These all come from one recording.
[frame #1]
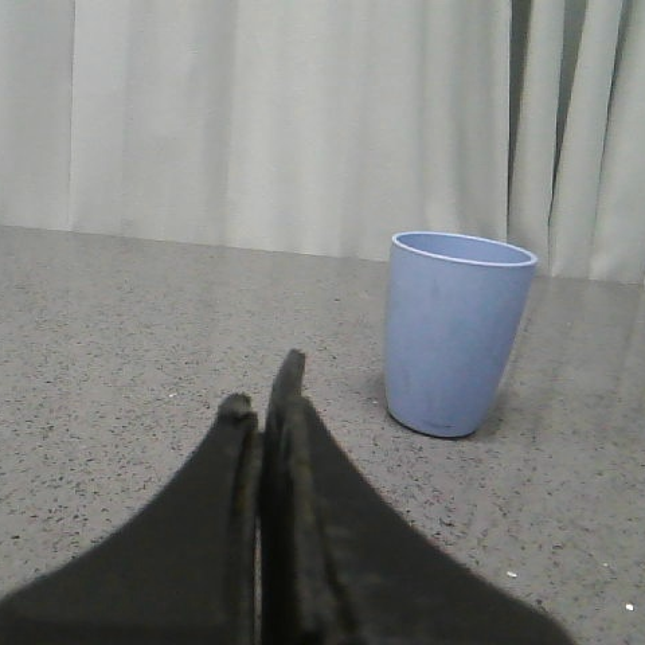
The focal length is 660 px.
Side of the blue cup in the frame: right.
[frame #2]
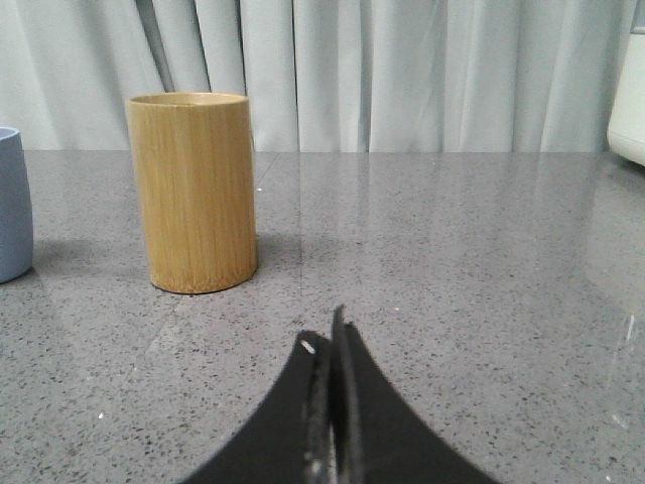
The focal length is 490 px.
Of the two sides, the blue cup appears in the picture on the left.
